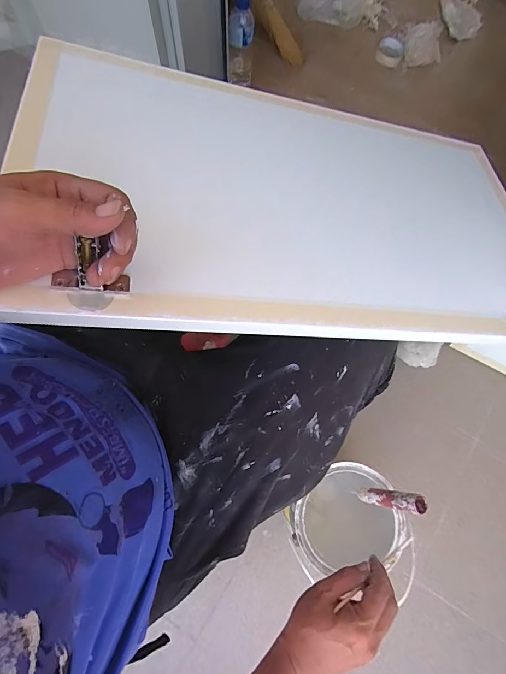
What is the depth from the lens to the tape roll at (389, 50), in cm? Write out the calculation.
Edge pixels: (389, 35), (389, 68)
Physical size across the view ≈ 9.2 cm
Size in pixels = 68 - 35 = 33 px
Focal length ≈ 360 px
Distance from the camera = focal length * physical size / size in pixels = 360 * 9.2 / 33 = 100.4 cm
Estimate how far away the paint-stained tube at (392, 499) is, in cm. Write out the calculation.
Edge pixels: (358, 491), (427, 507)
Physical size across the view ≈ 10.3 cm
Size in pixels = sqrt((427 - 358)^2 + (507 - 491)^2) = 71 px
Distance from the camera = focal length * physical size / size in pixels = 360 * 10.3 / 71 = 52.2 cm
